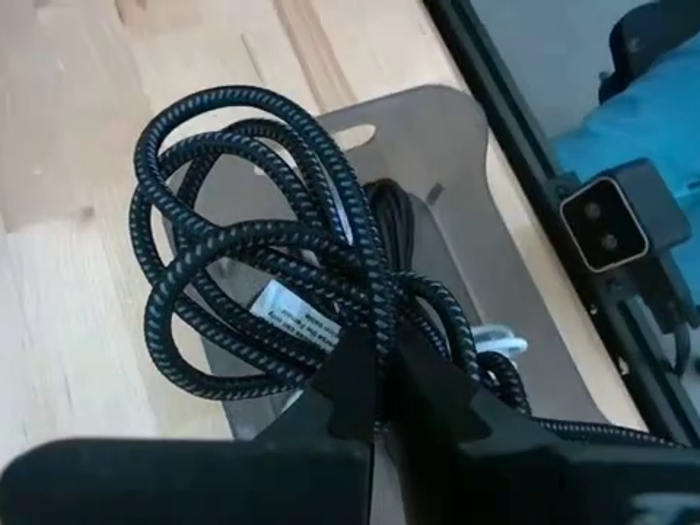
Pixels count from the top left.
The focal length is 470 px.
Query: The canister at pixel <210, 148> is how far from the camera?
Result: Can't see any canister.
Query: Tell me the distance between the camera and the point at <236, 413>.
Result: Around 0.240 m.
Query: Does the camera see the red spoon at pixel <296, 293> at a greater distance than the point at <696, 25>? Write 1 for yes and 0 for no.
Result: No red spoon visible.
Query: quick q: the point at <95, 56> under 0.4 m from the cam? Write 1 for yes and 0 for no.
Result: 1
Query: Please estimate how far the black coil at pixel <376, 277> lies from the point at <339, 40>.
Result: Around 0.260 m.
